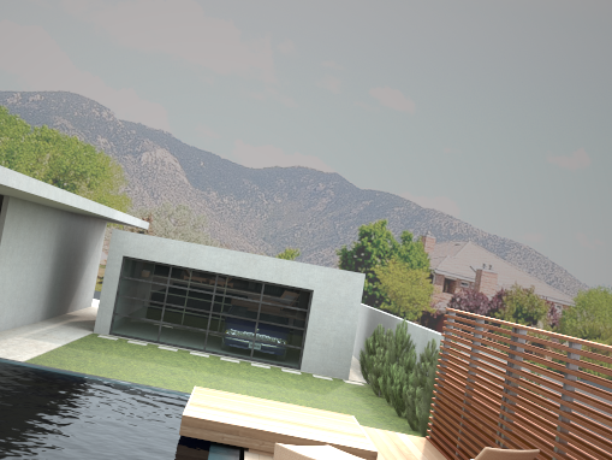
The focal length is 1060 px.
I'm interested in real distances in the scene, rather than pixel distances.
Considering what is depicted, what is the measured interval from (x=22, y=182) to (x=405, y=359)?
923 centimetres

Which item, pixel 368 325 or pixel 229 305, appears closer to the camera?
pixel 229 305

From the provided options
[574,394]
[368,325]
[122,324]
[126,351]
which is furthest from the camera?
[368,325]

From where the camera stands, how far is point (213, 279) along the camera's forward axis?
28345 millimetres

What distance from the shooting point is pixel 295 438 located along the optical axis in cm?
1096

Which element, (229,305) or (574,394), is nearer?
(574,394)

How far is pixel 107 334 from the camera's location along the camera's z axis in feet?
91.9

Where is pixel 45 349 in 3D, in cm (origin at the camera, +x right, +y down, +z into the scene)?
(-536, 246, 2165)

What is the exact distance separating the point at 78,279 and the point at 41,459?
2531cm

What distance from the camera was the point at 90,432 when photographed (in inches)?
406

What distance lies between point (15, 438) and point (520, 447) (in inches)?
185

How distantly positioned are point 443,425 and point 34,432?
5.96 meters

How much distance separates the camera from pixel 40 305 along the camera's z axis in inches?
1094

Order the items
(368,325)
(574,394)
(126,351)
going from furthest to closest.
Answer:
(368,325) > (126,351) > (574,394)

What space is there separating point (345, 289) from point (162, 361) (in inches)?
247

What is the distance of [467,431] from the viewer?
12323mm

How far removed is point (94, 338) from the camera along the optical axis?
2634 cm

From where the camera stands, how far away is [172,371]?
22.4 meters

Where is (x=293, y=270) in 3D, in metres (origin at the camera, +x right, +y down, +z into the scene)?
(-0.34, 1.05, 28.32)

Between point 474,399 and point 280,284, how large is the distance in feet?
52.5

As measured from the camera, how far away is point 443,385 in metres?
14.5

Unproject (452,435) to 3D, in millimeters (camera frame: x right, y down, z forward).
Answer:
(1723, 2428, 13159)

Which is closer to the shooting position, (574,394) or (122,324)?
(574,394)
